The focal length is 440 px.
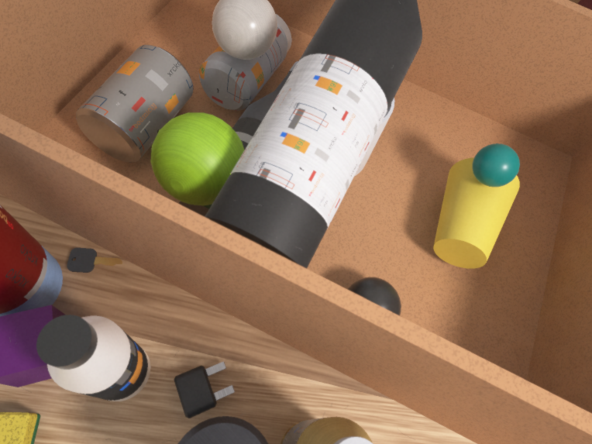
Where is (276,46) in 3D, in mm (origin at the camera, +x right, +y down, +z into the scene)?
(-23, -206, 509)

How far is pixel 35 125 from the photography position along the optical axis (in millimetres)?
470

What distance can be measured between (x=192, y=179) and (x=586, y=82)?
1.469 feet

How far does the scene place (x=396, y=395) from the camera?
15.52 inches

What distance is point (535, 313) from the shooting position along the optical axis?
18.47 inches

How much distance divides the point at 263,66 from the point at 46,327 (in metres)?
0.354

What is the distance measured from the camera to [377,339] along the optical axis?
0.949ft

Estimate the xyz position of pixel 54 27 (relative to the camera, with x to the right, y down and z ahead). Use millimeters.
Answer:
(-239, -193, 433)

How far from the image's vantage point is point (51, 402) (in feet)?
1.231

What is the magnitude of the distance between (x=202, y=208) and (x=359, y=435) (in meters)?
0.236

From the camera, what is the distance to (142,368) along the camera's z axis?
36.0cm

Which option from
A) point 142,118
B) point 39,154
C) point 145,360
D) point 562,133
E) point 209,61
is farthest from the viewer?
point 562,133

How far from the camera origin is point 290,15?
59.0 cm

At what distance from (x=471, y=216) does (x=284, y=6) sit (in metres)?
0.372

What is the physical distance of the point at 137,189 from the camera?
0.933ft

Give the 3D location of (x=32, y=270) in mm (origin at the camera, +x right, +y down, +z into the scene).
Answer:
(-215, 39, 356)

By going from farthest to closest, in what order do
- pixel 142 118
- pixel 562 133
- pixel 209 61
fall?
pixel 562 133
pixel 209 61
pixel 142 118

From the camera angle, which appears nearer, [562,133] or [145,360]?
[145,360]

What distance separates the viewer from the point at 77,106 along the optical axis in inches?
19.75

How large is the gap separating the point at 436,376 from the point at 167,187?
9.90 inches

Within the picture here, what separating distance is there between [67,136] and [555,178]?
588 millimetres

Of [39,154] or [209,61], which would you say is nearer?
[39,154]
